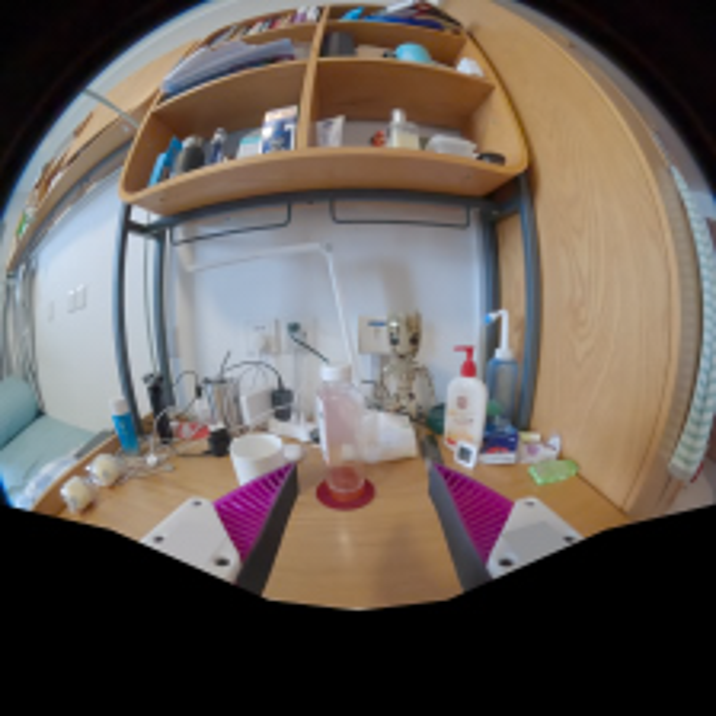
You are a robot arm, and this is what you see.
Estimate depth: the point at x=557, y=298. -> About 40.0 cm
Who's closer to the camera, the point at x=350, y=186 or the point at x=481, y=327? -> The point at x=350, y=186
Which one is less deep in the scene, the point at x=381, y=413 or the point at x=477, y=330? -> The point at x=381, y=413
